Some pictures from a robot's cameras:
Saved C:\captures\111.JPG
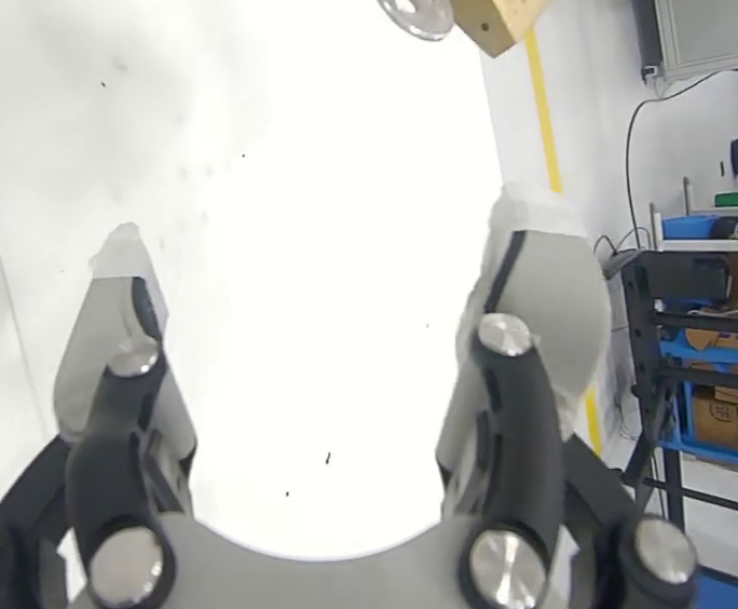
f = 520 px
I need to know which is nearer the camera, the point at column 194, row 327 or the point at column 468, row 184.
The point at column 194, row 327.
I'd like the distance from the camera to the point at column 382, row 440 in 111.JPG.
15.8 in.
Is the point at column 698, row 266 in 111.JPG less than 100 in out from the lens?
Yes.
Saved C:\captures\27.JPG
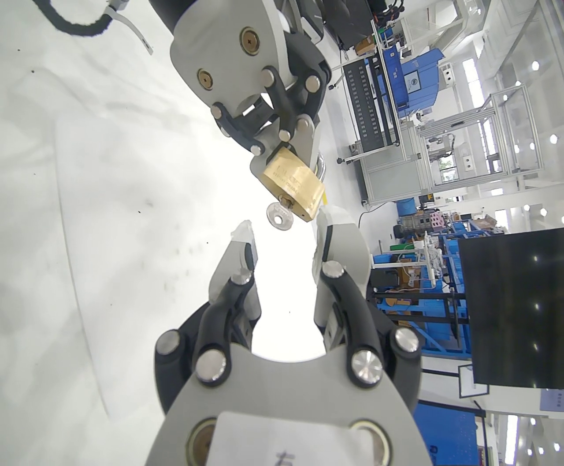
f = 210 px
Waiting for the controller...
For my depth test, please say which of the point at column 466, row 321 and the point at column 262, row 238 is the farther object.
The point at column 466, row 321.
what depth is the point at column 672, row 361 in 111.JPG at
108.9 in.
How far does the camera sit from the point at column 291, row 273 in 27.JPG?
15.8 in.
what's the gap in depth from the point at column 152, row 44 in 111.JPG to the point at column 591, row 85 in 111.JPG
83.2 in.
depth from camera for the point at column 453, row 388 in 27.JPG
93.9 in.
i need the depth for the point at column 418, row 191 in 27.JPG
112.4 in.
